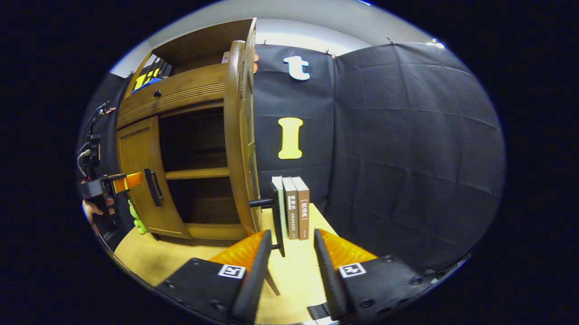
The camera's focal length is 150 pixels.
Q1. Are the camera and pixel (182, 160) separated by more than 11 in? Answer yes or no.
A1. yes

Q2. Which one is closer to the lens, pixel (406, 150) or pixel (238, 93), in this image?
A2. pixel (238, 93)

Q3. Along the viewing direction, how far away is pixel (277, 159)? In inches, please. Digits only.
A3. 42.2

Q4. camera distance: pixel (263, 159) less than pixel (234, 192)? Answer yes or no.
A4. no

Q5. In three-dimensional space, how far apart are pixel (182, 160) and pixel (234, 192)? In inches, please. Digits only.
A5. 31.2

Q6. How far away from the viewer does pixel (185, 139) sit? In inches, please. Digits only.
A6. 25.4

